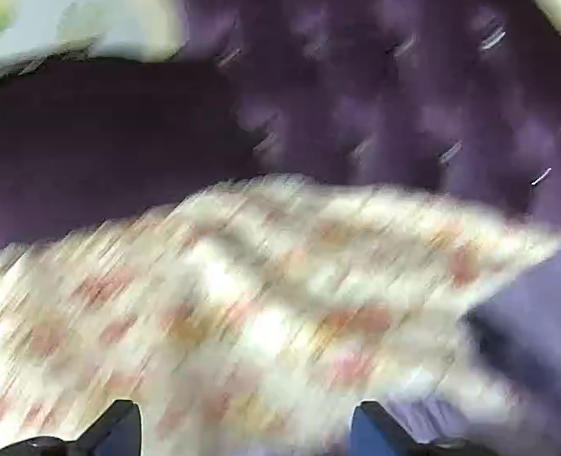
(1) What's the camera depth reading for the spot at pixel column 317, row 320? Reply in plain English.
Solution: 38.0 cm, roughly.
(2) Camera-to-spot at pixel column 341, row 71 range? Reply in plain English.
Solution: The depth is 60.6 cm.
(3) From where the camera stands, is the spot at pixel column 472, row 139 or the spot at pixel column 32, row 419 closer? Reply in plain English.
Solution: Going with the spot at pixel column 32, row 419.
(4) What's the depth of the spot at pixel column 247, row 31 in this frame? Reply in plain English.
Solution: Around 63.4 cm.
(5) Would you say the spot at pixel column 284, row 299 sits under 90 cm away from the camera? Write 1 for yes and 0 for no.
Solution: 1
